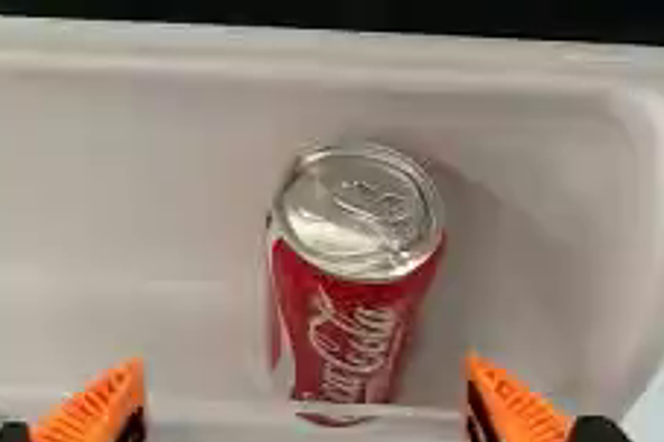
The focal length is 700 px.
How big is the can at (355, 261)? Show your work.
Actual size ~ 9.1 cm
Endpoints: (355, 144), (355, 402)
Size in pixels = 402 - 144 = 258 px
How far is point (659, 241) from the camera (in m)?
0.189
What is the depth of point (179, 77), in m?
0.208
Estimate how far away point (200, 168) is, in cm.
24.6
